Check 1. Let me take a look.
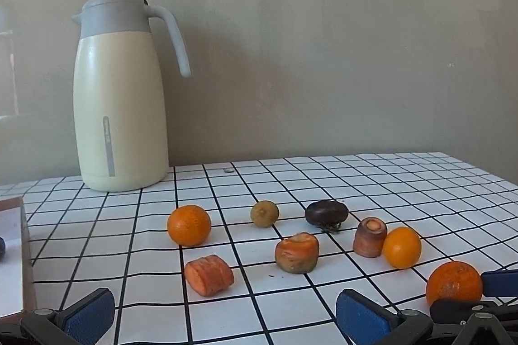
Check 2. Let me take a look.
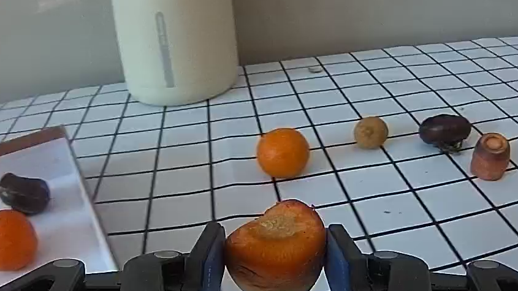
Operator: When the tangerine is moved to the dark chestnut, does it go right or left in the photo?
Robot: right
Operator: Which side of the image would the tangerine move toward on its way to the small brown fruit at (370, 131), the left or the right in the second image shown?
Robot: right
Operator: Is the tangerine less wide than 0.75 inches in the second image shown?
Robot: no
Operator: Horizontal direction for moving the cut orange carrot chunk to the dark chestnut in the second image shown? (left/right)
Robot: right
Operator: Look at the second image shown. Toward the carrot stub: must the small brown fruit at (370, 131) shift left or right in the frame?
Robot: right
